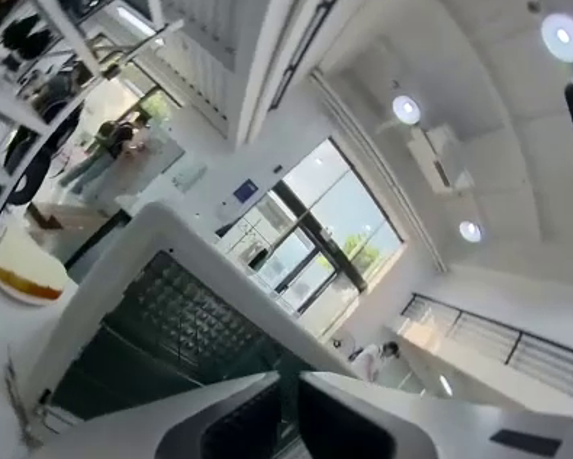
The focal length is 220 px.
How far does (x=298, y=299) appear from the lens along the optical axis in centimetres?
482.1

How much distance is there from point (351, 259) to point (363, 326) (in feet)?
5.541

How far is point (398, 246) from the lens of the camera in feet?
18.172

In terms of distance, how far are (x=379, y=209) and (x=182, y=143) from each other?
15.471 feet

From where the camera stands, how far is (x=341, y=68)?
14.901ft

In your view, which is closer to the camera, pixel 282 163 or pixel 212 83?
pixel 212 83

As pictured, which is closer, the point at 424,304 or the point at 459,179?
the point at 459,179

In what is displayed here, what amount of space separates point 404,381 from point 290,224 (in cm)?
532.7

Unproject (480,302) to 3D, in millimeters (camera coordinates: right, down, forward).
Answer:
(4406, 1497, 3778)

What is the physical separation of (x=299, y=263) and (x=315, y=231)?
80.3cm

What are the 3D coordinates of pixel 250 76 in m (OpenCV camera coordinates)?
(-0.388, -1.669, 2.184)

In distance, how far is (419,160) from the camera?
4.380 m

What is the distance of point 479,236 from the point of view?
3.883m

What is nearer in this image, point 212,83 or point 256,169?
point 212,83

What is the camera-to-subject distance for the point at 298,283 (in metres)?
4.819

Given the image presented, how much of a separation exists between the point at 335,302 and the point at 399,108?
14.534ft

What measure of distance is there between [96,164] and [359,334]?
6.339 metres

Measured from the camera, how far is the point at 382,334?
196.25 inches

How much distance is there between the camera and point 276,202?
461.4 cm

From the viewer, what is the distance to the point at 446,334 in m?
3.840

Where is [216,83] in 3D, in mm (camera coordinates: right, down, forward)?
(-1116, -2403, 3259)
